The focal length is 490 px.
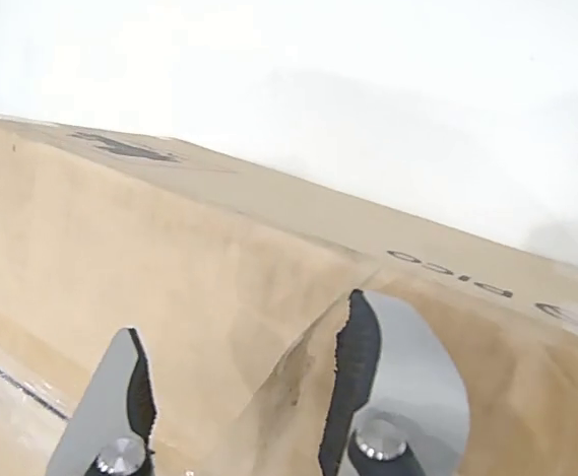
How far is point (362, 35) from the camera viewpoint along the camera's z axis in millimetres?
302

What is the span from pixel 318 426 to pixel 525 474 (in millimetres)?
60

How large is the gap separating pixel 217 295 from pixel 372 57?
19.5 centimetres

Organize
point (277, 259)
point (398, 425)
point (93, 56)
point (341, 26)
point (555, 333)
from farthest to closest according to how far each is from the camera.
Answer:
point (93, 56) → point (341, 26) → point (277, 259) → point (555, 333) → point (398, 425)

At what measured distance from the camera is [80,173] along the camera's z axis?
0.191 meters

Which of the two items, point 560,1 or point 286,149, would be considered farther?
point 286,149

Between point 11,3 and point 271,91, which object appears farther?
point 11,3

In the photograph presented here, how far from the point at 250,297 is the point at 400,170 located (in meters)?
0.165

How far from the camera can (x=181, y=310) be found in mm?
171

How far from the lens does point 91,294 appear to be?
0.634 ft

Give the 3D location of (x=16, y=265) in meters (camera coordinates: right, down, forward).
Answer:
(-0.127, 0.011, 0.215)

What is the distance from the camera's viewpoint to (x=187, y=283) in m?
0.169

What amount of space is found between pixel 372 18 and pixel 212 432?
245 mm

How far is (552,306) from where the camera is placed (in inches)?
5.74

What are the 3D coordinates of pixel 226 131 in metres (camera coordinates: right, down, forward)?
(-0.046, -0.072, 0.349)

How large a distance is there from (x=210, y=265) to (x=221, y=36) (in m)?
0.233

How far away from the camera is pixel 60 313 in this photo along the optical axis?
0.204 m

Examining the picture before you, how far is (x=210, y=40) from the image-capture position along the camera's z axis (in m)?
0.351

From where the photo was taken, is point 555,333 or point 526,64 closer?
point 555,333

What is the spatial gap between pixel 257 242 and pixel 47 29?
1.257 ft

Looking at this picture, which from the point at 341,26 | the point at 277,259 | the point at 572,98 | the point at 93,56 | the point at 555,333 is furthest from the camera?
the point at 93,56

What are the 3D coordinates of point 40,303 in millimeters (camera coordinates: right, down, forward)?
(-114, 29, 210)

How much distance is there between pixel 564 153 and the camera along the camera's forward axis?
25.7 centimetres
